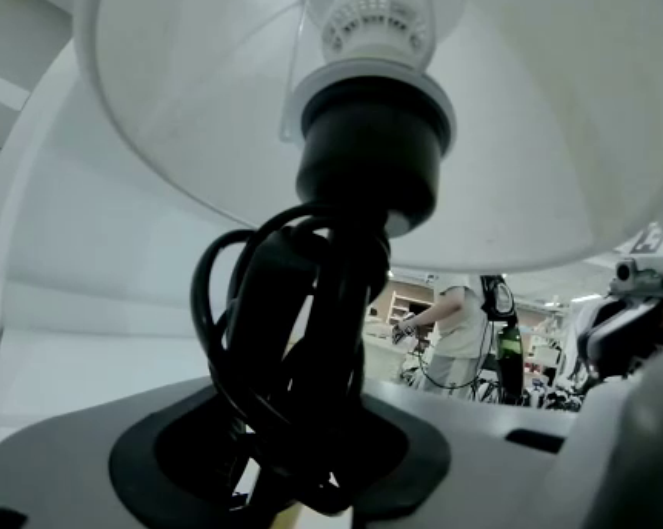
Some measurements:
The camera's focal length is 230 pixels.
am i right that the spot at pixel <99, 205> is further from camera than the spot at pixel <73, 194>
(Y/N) Y
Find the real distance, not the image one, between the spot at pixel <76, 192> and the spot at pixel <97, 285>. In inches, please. approx. 6.2in
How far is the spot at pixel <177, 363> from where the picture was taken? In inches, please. approx. 12.0in
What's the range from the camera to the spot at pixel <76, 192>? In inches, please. approx. 8.3in
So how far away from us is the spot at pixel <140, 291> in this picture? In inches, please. approx. 13.4in
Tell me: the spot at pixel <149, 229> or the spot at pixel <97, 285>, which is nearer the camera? the spot at pixel <97, 285>
